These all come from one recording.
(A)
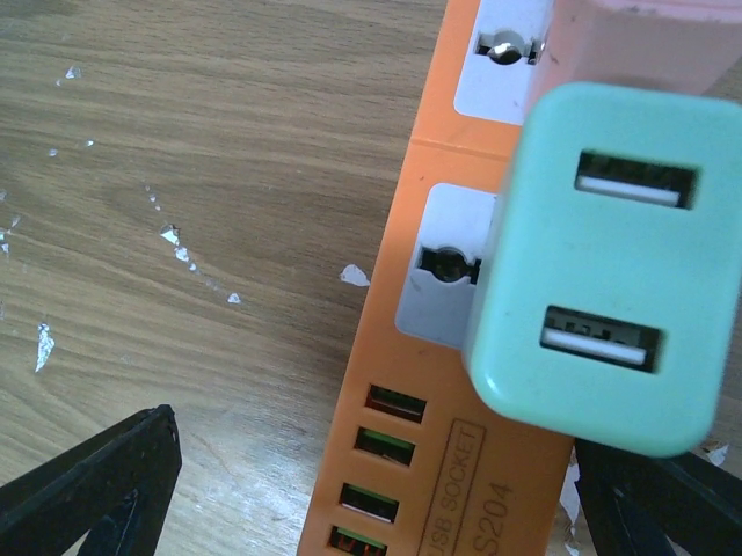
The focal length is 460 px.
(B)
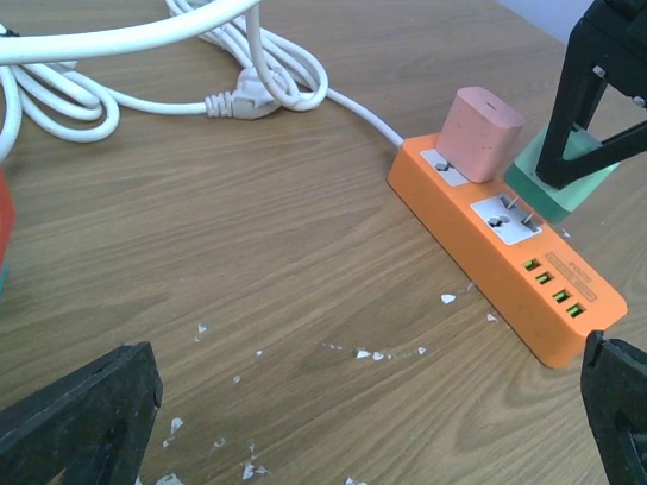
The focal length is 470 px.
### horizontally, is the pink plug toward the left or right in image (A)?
right

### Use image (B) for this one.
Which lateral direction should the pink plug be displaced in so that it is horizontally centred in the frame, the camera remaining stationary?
left

